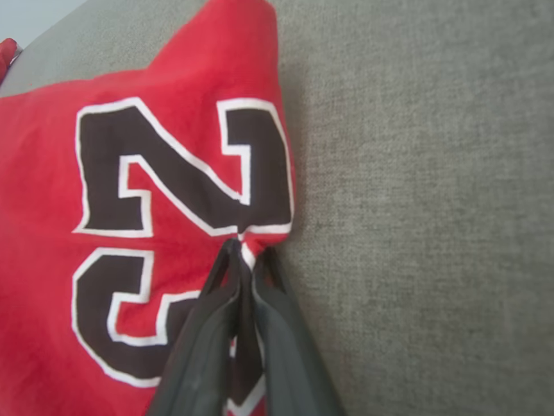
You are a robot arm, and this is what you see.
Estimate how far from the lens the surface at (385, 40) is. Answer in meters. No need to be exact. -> It's roughly 0.11 m from the lens.
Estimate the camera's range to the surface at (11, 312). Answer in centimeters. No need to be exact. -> Approximately 12 cm.
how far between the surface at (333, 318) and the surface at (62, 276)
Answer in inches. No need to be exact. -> Looks like 4 in.
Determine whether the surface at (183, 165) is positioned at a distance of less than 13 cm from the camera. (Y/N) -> Y
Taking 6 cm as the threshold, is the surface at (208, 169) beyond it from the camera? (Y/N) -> Y
